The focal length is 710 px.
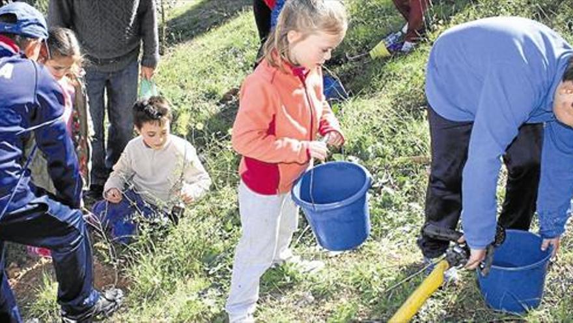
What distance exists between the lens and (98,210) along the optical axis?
4.25 meters

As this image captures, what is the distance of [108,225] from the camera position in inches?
164

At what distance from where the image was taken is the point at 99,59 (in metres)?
4.55

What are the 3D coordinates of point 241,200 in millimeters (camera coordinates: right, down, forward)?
(-193, 169, 3072)

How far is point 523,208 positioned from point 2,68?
230 centimetres

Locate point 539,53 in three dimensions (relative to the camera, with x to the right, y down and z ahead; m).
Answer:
(0.88, -0.37, 2.47)

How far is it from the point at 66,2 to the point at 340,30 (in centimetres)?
235

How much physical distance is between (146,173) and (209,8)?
6.65m

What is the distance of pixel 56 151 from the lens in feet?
10.0

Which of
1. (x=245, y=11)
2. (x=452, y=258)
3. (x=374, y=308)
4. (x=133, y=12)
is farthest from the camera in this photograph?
(x=245, y=11)

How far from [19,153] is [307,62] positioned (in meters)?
1.24

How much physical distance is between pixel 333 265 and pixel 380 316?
0.51 meters

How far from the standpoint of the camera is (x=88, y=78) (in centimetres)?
462

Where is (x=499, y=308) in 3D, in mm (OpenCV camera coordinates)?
(896, 618, 2979)

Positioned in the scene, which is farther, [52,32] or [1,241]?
[52,32]

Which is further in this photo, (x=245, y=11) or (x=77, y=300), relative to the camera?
(x=245, y=11)

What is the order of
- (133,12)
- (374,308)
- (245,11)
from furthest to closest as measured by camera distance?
(245,11)
(133,12)
(374,308)

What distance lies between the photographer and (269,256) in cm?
314

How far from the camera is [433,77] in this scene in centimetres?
288

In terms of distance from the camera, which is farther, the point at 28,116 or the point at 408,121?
the point at 408,121

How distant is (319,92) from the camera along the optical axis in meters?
3.11

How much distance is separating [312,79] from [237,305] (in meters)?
1.07

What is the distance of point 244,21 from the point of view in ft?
28.5
